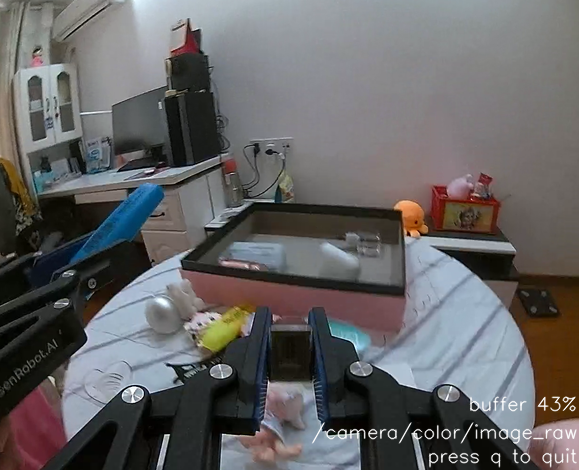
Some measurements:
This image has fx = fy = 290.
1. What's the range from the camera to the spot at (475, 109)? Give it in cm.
Approximately 112.0 centimetres.
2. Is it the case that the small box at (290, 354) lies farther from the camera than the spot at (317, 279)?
no
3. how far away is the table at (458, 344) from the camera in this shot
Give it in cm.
Estimated at 25.0 centimetres.
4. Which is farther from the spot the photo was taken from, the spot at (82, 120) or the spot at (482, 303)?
The spot at (82, 120), it's more distant.
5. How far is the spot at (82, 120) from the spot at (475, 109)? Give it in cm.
Around 278.0 centimetres.
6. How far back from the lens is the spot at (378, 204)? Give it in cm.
Looks like 147.4 centimetres.
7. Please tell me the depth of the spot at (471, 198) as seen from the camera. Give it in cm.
Looks like 115.3 centimetres.
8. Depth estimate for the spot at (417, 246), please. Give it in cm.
45.9 centimetres or so.
